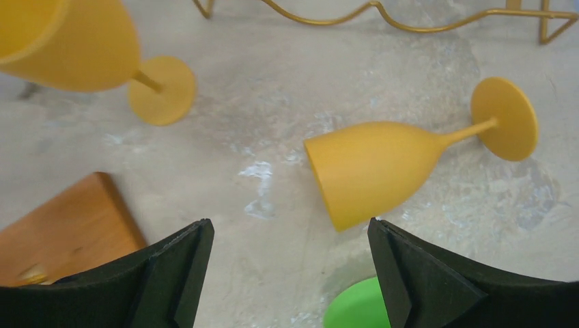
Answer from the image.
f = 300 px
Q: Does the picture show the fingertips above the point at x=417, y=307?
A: Yep
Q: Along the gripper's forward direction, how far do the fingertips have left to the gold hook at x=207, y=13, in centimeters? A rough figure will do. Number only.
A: 25
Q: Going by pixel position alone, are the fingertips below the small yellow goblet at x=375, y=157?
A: Yep
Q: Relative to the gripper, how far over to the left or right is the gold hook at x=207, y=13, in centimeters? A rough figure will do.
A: 9 to the left
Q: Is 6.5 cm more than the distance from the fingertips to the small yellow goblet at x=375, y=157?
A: Nope
